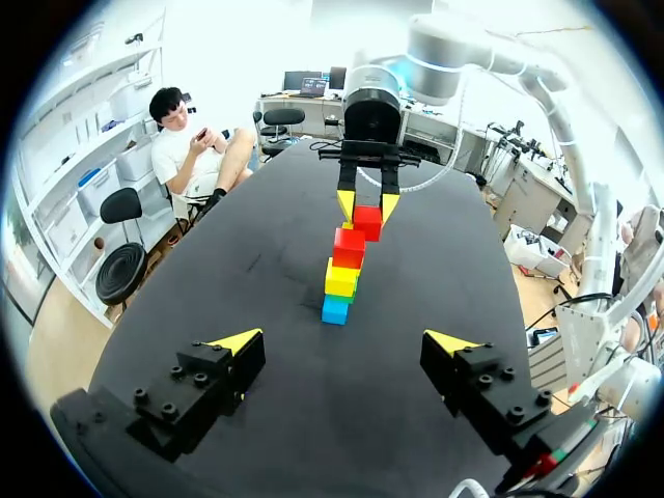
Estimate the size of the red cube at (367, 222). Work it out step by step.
True size ≈ 3.9 cm
Opposite edges: (367, 206), (367, 241)
Size in pixels = 241 - 206 = 35 px
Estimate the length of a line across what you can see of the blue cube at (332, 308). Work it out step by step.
True size ≈ 3.2 cm
Opposite edges: (322, 307), (348, 312)
Size in pixels = √((348 - 322)² + (312 - 307)²) = 26 px
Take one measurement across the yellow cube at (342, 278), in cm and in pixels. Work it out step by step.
True size ≈ 3.1 cm
Opposite edges: (326, 275), (356, 281)
Size in pixels = √((356 - 326)² + (281 - 275)²) = 31 px
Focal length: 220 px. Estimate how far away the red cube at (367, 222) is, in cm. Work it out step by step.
Distance from the camera = focal length × true size / size in pixels = 220 × 3.9 / 35 = 24.5 cm
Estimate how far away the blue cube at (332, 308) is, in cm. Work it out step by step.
Distance from the camera = focal length × true size / size in pixels = 220 × 3.2 / 26 = 27.1 cm
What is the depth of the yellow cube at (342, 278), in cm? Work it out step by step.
Distance from the camera = focal length × true size / size in pixels = 220 × 3.1 / 31 = 22.0 cm
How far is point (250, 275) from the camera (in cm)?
31.9
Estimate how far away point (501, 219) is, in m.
1.739
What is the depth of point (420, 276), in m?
0.350
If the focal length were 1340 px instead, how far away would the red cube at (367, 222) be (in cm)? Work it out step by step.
Distance from the camera = focal length × true size / size in pixels = 1340 × 3.9 / 35 = 149.3 cm
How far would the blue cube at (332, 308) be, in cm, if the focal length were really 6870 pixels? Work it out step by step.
Distance from the camera = focal length × true size / size in pixels = 6870 × 3.2 / 26 = 845.5 cm
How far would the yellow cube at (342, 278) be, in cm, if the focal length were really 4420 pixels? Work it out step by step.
Distance from the camera = focal length × true size / size in pixels = 4420 × 3.1 / 31 = 442.0 cm
